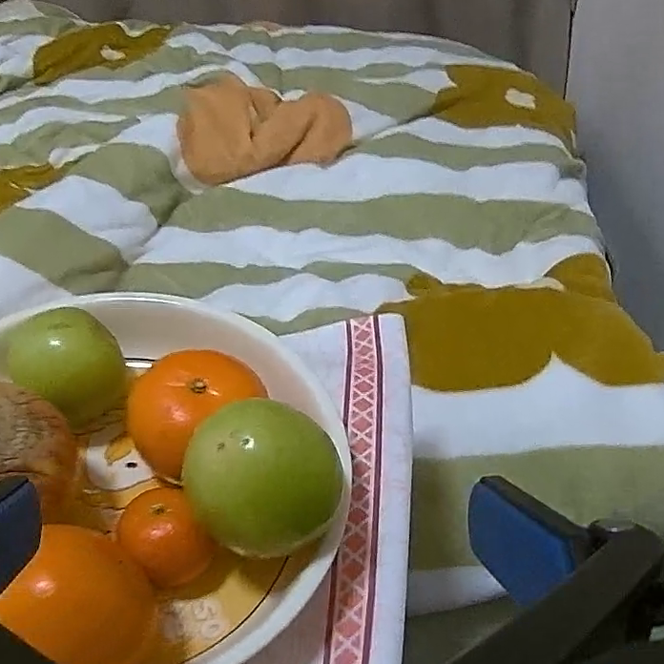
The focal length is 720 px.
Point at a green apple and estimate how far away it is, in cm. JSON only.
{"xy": [263, 476], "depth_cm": 21.9}
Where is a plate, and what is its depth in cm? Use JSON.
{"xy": [216, 622], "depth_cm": 24.4}
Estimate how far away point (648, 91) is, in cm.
85.1
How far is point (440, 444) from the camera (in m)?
0.449
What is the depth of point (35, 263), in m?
0.661
